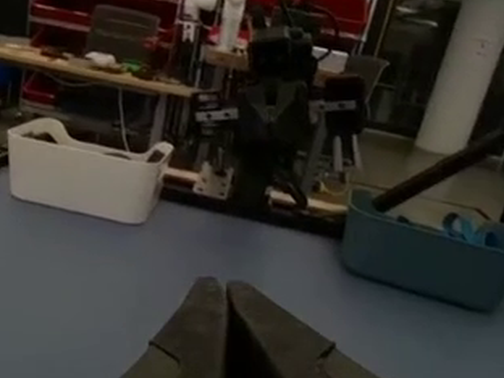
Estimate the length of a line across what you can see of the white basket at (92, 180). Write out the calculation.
True size ~ 18.6 cm
Edges: (10, 154), (160, 186)
Size in the image = sqrt((160 - 10)**2 + (186 - 154)**2) = 153 px
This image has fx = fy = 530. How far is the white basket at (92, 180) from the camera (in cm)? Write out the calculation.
Distance = focal length * true size / size in the image = 530 * 18.6 / 153 = 64.4 cm
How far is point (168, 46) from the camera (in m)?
3.195
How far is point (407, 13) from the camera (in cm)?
446.7
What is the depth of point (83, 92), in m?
3.431
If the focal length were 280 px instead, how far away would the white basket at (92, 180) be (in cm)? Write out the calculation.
Distance = focal length * true size / size in the image = 280 * 18.6 / 153 = 34.0 cm
